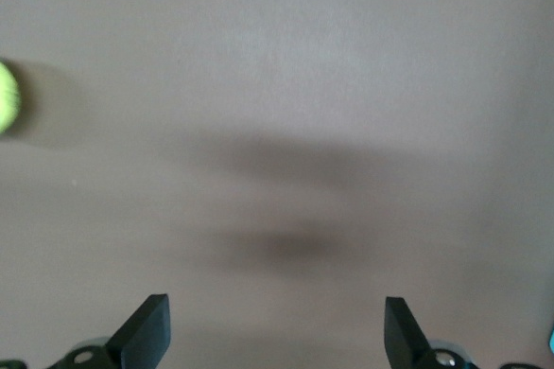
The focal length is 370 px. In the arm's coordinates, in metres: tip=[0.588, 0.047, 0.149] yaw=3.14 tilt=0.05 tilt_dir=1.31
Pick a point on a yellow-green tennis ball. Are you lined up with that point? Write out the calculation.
Yellow-green tennis ball: at (9, 88)
Going straight down, the gripper lands at: (292, 214)
Error right in the picture ≈ -0.222 m
Error up in the picture ≈ 0.108 m
Picture right, in the arm's axes = (cos(yaw), sin(yaw)) = (cos(3.14), sin(3.14)) = (-1.000, 0.002)
Picture up, in the arm's axes = (-sin(yaw), cos(yaw)) = (-0.002, -1.000)
Move = error right × picture right + error up × picture up = -0.222 × (-1.000, 0.002) + 0.108 × (-0.002, -1.000) = (0.222, -0.108) m
New position = tip + move = (0.588, 0.047) + (0.222, -0.108) = (0.810, -0.061) m
Length of the move = √(0.222² + (-0.108)²) = 0.247 m
Lined up (within 0.02 m)? 0.247 ≥ 0.02, so no
